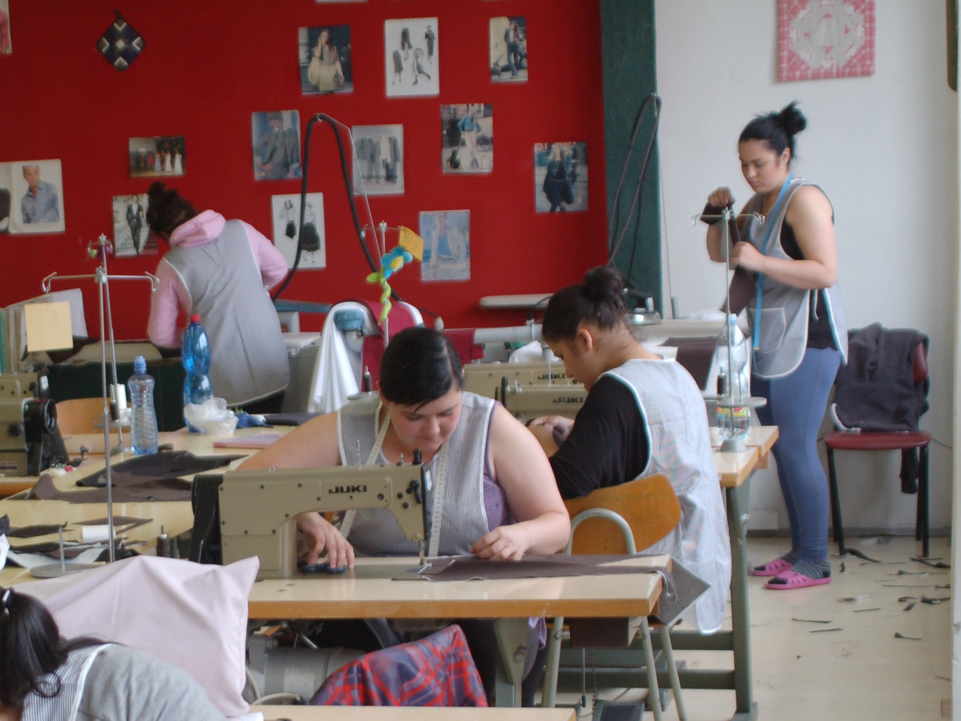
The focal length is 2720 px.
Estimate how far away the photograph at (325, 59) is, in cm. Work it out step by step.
Edges: (326, 26), (326, 94)
Actual size ~ 27.5 cm
Size in pixels = 94 - 26 = 68 px
Depth = focal length * actual size / size in pixels = 2720 * 27.5 / 68 = 1100.0 cm
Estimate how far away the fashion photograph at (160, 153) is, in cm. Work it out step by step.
Edges: (128, 155), (185, 155)
Actual size ~ 23.4 cm
Size in pixels = 185 - 128 = 57 px
Depth = focal length * actual size / size in pixels = 2720 * 23.4 / 57 = 1116.6 cm
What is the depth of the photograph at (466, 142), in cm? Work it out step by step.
Edges: (466, 103), (466, 173)
Actual size ~ 27.8 cm
Size in pixels = 173 - 103 = 70 px
Depth = focal length * actual size / size in pixels = 2720 * 27.8 / 70 = 1080.2 cm
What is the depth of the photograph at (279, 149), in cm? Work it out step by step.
Edges: (276, 111), (276, 179)
Actual size ~ 28.0 cm
Size in pixels = 179 - 111 = 68 px
Depth = focal length * actual size / size in pixels = 2720 * 28.0 / 68 = 1120.0 cm
